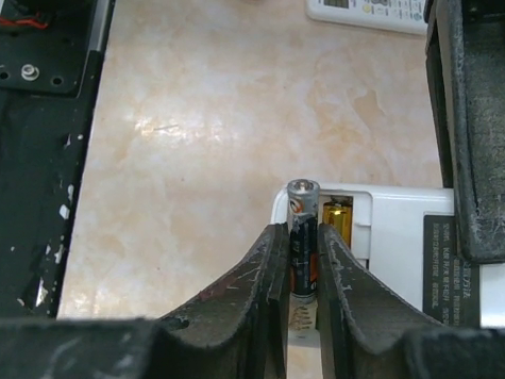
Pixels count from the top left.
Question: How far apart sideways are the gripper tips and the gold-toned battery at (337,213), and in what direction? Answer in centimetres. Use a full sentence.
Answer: Measured sideways from the fingers, the position of the gold-toned battery at (337,213) is 1.2 centimetres to the right.

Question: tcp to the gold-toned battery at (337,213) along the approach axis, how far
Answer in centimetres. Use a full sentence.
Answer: Depth-wise, along the approach, the gold-toned battery at (337,213) lies in front of the fingers by 0.6 centimetres.

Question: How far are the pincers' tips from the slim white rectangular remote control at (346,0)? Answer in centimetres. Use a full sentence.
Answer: The slim white rectangular remote control at (346,0) sits 36.3 centimetres from the gripper's fingertips.

